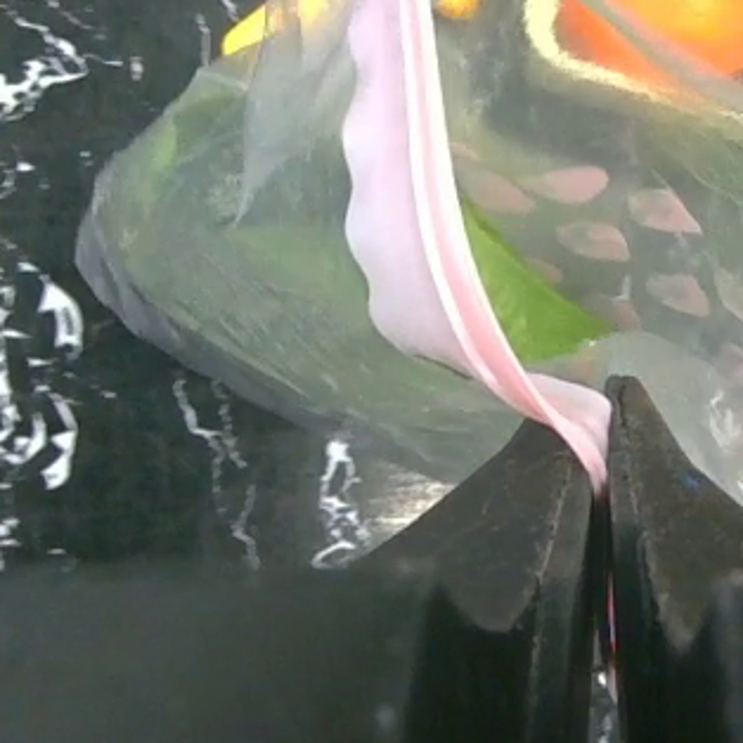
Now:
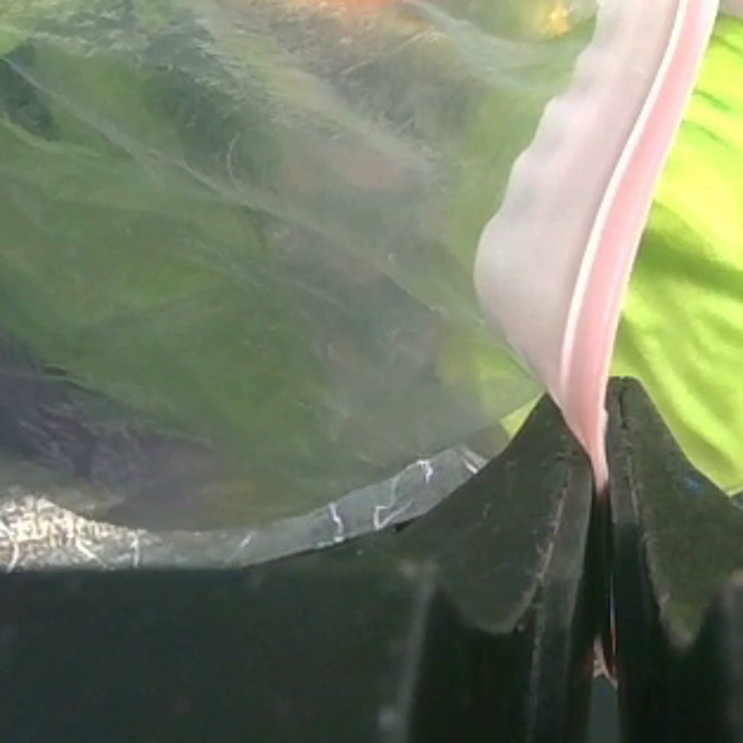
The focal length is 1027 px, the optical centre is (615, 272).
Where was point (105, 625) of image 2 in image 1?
on the gripper
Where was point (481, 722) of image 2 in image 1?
on the gripper
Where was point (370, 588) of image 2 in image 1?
on the gripper
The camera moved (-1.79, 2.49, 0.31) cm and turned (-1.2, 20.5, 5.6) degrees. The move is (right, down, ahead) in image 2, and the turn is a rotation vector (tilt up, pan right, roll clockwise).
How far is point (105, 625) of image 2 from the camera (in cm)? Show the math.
In image 1: it moves with the camera, so can't triangulate
Depth ≈ 3.2 cm
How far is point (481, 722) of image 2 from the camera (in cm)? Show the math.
In image 1: it moves with the camera, so can't triangulate
Depth ≈ 4.9 cm
